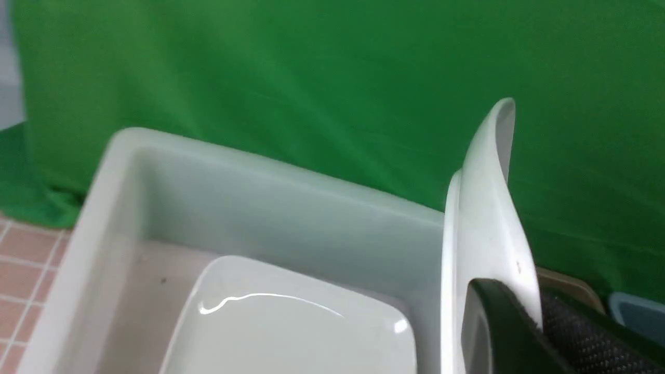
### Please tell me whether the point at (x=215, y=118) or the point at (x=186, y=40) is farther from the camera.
The point at (x=215, y=118).

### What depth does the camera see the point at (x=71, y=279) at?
33.3 cm.

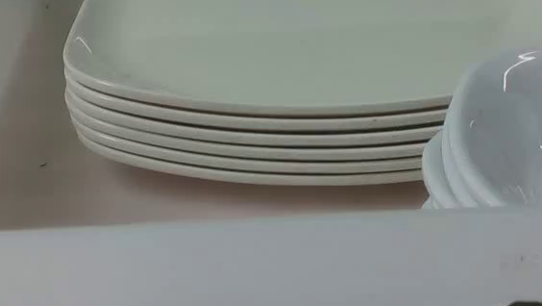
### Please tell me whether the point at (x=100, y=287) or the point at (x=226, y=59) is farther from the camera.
The point at (x=226, y=59).

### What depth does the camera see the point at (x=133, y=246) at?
15.2 cm.

